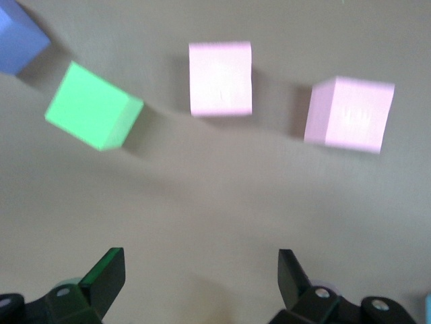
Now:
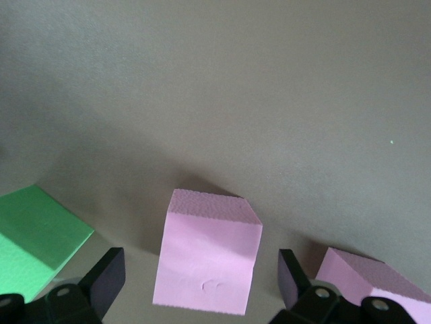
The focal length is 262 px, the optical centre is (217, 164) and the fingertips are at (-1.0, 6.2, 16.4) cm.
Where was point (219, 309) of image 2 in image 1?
[235, 108]
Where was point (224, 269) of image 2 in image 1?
[232, 78]
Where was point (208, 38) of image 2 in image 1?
out of view
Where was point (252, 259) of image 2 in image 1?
[248, 68]
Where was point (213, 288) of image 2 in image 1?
[227, 95]
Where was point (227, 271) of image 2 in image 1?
[234, 79]
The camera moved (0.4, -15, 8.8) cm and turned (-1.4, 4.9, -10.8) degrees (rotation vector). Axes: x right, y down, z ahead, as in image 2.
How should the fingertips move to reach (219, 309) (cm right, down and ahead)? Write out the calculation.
Match in image 1: (235, 108)
Lens distortion: small
With the camera's turn undone = (235, 108) rotated by (1.4, -4.9, 10.8) degrees = (224, 104)
Disparity in y = 104 - 309 = -205 px
Pixels from centre = 104 - 164 = -60 px
Depth = (focal length * move down - pixels from centre * move ahead) / disparity = (262 * (-15) - (-60) * 8.8) / (-205) = (-3930 - (-528)) / (-205) = -3402 / (-205) = 16.6 cm
Right of the camera = (x - centre x) * depth / focal length = (219 - 217) * 16.6 / 262 = 0.1 cm
Down from the camera = (y - centre y) * depth / focal length = (309 - 164) * 16.6 / 262 = 9.2 cm
Offset = (right, down, depth) - fingertips = (0.1, 9.2, 16.6) - (-1.0, 6.2, 16.4) = (1.1, 3.0, 0.2) cm
Between the fingers? no
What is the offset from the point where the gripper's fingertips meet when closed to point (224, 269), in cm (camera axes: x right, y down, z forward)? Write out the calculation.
Match in image 1: (232, 78)
Lens distortion: small
With the camera's turn undone = (232, 78) rotated by (1.4, -4.9, 10.8) degrees = (226, 73)
Disparity in y = 73 - 269 = -196 px
Pixels from centre = 73 - 164 = -91 px
Depth = (focal length * move down - pixels from centre * move ahead) / disparity = (262 * (-15) - (-91) * 8.8) / (-196) = (-3930 - (-800.8)) / (-196) = -3129.2 / (-196) = 16.0 cm
Right of the camera = (x - centre x) * depth / focal length = (224 - 217) * 16.0 / 262 = 0.4 cm
Down from the camera = (y - centre y) * depth / focal length = (269 - 164) * 16.0 / 262 = 6.4 cm
Offset = (right, down, depth) - fingertips = (0.4, 6.4, 16.0) - (-1.0, 6.2, 16.4) = (1.4, 0.2, -0.4) cm
Between the fingers? yes
